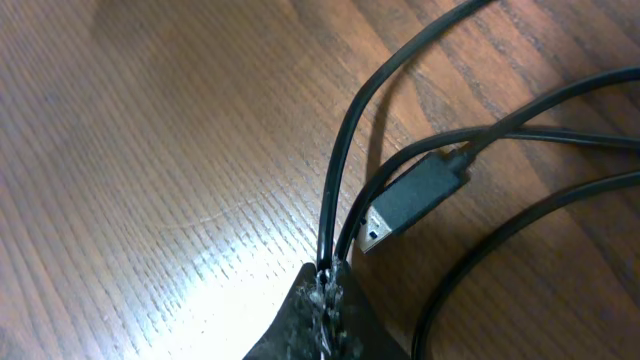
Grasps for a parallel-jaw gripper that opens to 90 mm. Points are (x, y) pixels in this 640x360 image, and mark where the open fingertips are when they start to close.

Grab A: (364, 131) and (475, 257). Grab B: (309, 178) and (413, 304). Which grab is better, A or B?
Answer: A

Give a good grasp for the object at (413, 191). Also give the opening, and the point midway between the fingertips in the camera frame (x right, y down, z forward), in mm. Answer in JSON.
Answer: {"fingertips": [[371, 157], [446, 243]], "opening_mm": 39, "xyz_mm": [31, 7, 112]}

